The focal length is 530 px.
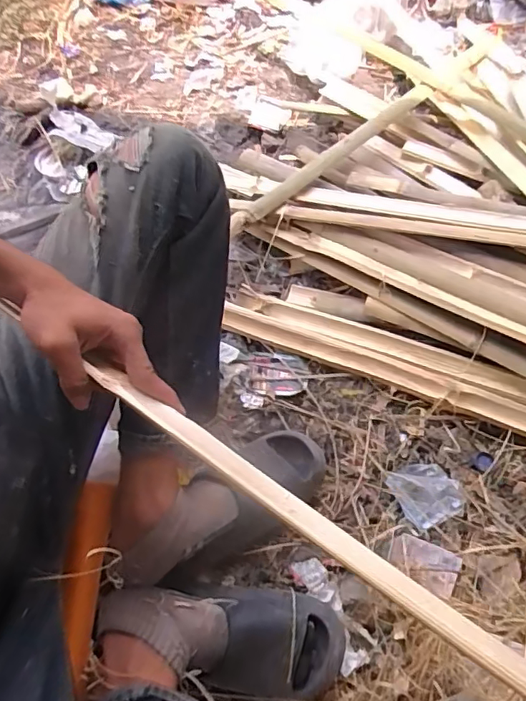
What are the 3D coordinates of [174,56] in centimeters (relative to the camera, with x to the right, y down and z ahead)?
(-18.7, -63.5, 116.3)

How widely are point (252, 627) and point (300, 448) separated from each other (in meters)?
0.227

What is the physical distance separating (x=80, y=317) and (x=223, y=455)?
0.531 ft

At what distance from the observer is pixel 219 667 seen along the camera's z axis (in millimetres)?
640

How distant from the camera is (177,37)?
1.182 metres

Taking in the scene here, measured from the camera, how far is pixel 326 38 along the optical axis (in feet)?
3.538

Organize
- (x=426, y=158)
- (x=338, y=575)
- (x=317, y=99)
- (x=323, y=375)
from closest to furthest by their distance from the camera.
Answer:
(x=338, y=575)
(x=323, y=375)
(x=426, y=158)
(x=317, y=99)

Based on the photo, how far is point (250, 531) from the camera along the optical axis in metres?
0.724

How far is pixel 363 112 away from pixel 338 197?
23.9 cm

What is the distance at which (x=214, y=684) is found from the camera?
640 millimetres

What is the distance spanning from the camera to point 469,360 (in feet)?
2.584

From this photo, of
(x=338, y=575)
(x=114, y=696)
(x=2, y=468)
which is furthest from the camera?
(x=338, y=575)

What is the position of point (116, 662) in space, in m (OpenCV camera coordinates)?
(-0.151, 0.323, 0.564)

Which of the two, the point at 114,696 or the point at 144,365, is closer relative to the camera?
the point at 144,365

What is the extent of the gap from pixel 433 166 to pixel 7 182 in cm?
77.6

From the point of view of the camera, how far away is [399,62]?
1016mm

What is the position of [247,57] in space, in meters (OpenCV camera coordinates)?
(-0.030, -0.638, 1.162)

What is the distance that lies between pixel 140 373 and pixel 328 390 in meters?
0.427

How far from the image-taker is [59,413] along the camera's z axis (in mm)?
523

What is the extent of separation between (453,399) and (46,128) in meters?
0.897

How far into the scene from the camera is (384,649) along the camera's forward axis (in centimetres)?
63.6

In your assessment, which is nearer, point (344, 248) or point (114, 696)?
point (114, 696)

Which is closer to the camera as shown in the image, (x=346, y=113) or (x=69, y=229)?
(x=69, y=229)
